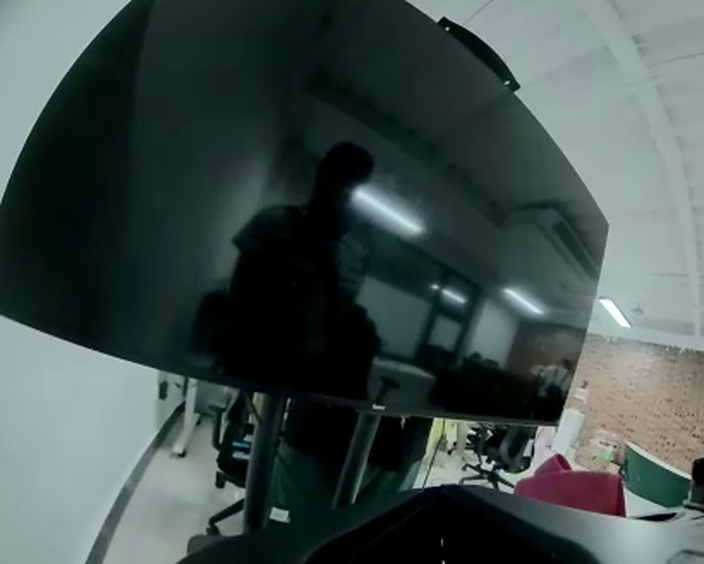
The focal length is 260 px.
Query: which one closer to camera, the spot at (565,162) or the spot at (445,473)?
Result: The spot at (565,162)
Query: distance from camera to the spot at (648,463), in m? A rough figure will do.
Result: 1.5 metres
Query: How far are the spot at (632,356) and the spot at (565,162) from each other, in m? A rough figure will do.
Result: 5.0 metres
Query: distance camera the spot at (526,434)
Report lengths in m. A rough figure will do.
Result: 1.6 metres
